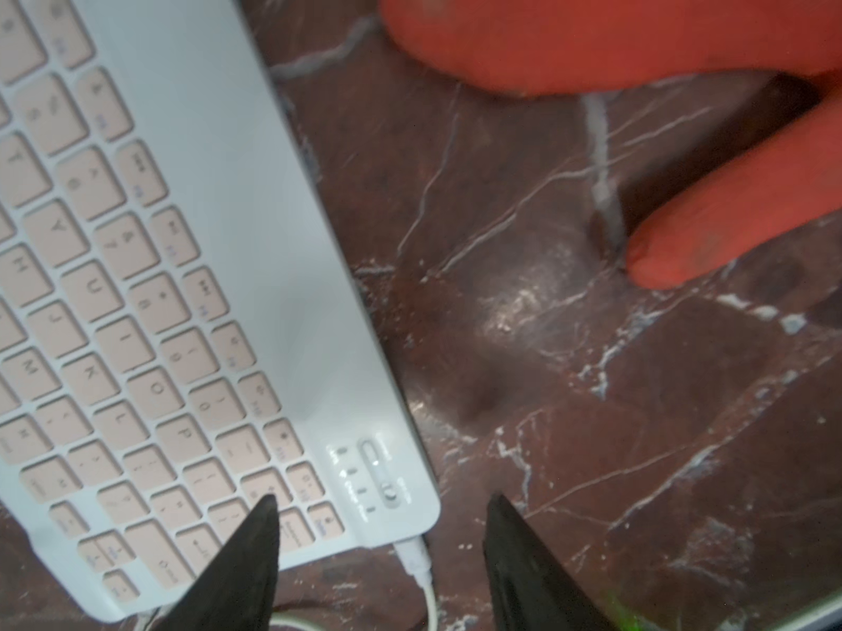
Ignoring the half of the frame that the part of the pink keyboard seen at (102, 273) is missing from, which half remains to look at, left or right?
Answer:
left
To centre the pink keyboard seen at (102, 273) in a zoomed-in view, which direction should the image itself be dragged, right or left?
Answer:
right
